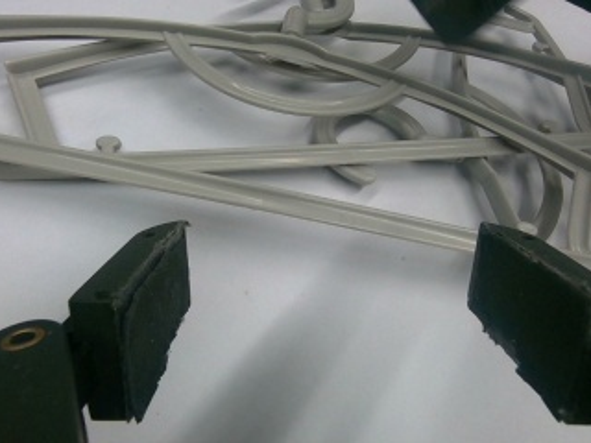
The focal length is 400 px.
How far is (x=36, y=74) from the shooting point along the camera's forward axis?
19.6 cm

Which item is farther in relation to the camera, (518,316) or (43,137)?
(43,137)

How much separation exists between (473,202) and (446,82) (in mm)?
106

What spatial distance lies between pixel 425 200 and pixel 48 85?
0.20 metres

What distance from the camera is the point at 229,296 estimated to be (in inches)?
6.20

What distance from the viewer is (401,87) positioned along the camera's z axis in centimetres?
21.3

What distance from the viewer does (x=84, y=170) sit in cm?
16.2

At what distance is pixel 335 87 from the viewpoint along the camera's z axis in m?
0.25

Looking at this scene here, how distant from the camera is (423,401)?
0.15 meters

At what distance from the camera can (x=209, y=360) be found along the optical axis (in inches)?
5.58

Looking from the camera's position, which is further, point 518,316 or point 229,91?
point 229,91

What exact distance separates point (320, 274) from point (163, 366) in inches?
3.82

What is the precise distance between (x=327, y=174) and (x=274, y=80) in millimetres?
76

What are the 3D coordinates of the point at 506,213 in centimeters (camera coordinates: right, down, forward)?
(10.5, -0.4, 19.8)

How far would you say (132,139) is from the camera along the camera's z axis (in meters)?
0.19

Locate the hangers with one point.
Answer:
[274,194]

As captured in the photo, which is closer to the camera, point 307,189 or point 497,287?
point 497,287

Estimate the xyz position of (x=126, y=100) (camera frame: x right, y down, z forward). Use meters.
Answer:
(-0.087, -0.063, 0.206)
